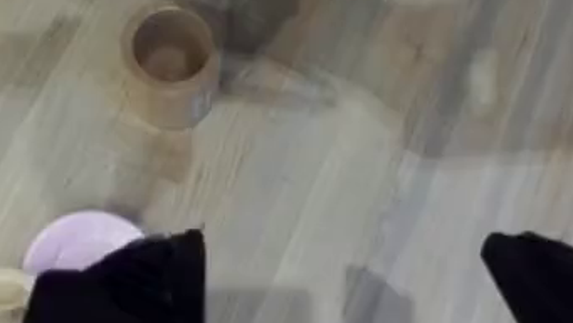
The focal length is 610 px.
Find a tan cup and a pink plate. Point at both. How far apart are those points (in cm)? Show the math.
Tan cup: at (168, 41), depth ≈ 36.6 cm
Pink plate: at (89, 234), depth ≈ 36.2 cm
Offset in the image plane ≈ 12.4 cm
Depth offset = 36.6 − 36.2 = 0.4 cm
Total distance = √(offset in the image plane² + depth offset²) = √(12.4² + 0.4²) = 12.4 cm
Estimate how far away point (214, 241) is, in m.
0.374
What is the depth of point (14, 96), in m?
0.387
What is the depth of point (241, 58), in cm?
40.2
